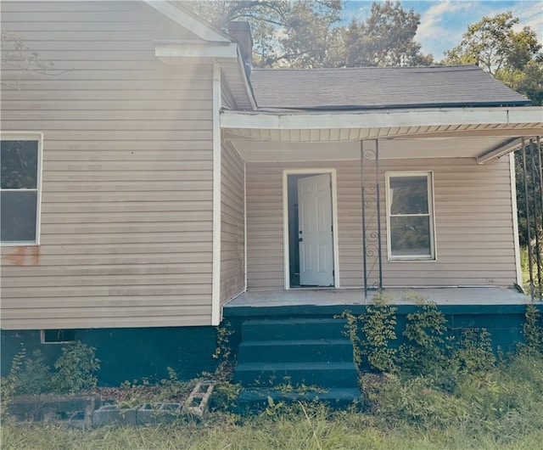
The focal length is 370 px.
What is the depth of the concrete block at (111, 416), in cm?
317.4
